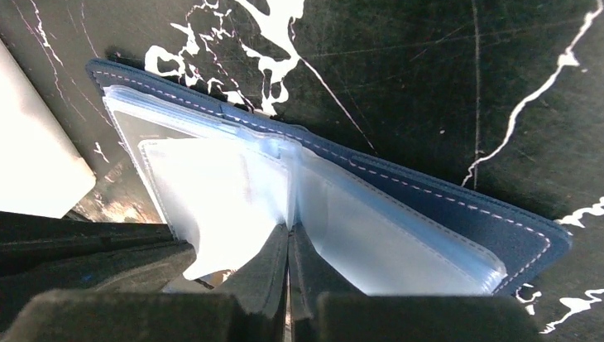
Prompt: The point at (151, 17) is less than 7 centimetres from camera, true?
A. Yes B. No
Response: B.

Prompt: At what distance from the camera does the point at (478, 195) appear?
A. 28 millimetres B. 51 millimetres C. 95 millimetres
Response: C.

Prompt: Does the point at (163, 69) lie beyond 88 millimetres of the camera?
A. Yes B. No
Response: A.

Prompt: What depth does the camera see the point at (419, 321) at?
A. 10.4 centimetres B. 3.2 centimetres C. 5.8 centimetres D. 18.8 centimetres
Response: B.

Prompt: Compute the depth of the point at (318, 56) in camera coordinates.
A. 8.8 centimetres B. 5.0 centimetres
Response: A.

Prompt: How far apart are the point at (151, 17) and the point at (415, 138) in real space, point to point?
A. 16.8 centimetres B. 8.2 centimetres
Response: B.

